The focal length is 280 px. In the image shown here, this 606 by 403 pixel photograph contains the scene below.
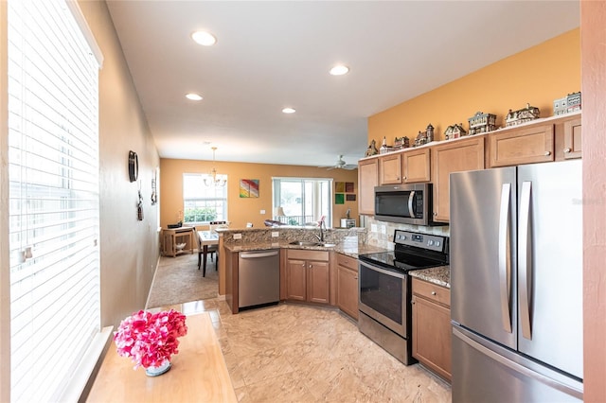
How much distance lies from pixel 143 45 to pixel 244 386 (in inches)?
106

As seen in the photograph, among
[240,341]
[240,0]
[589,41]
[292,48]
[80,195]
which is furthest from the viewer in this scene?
[240,341]

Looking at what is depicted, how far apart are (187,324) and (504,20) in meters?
2.68

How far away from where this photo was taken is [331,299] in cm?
371

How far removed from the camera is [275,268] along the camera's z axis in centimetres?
386

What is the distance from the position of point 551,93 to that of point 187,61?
2.75 meters

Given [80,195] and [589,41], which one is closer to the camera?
[589,41]

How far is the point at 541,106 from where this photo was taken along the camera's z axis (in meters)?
2.08

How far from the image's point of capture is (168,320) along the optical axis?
43.9 inches

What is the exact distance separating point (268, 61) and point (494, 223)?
2.01m

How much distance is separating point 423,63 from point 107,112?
7.76ft

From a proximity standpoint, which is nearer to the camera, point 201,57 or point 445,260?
point 201,57

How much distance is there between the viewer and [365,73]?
2549mm

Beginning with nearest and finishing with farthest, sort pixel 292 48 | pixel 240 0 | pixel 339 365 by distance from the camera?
pixel 240 0
pixel 292 48
pixel 339 365

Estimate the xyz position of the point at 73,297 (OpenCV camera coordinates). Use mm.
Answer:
(-926, 387, 1144)

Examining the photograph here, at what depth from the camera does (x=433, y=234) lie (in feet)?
9.48

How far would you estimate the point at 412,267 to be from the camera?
2520 millimetres

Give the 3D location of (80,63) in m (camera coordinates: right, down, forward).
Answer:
(-0.98, -0.61, 1.25)

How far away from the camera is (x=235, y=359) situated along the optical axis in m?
2.62

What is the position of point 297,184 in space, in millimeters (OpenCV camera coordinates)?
(-174, -555, 9500)

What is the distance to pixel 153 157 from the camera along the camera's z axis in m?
5.27

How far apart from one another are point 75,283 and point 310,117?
3340mm
